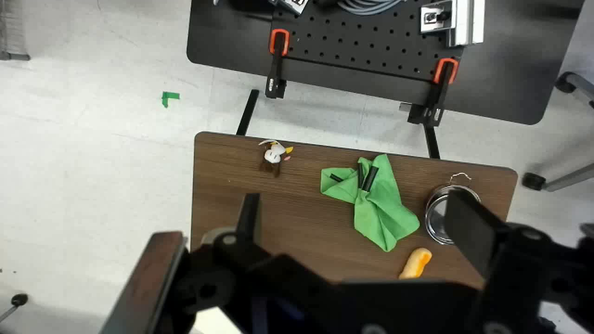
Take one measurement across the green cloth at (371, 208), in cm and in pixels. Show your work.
Physical span ≈ 17.7 cm
Opposite edges: (351, 168), (391, 249)
Apparent span = sqrt((391 - 351)^2 + (249 - 168)^2) = 90 px
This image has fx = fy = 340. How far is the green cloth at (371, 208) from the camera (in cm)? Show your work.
Depth = focal length * physical span / apparent span = 340 * 17.7 / 90 = 66.9 cm
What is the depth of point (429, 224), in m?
0.66
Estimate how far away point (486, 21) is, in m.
0.57
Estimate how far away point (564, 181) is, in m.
1.22
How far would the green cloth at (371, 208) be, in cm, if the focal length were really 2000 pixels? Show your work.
Depth = focal length * physical span / apparent span = 2000 * 17.7 / 90 = 393.3 cm
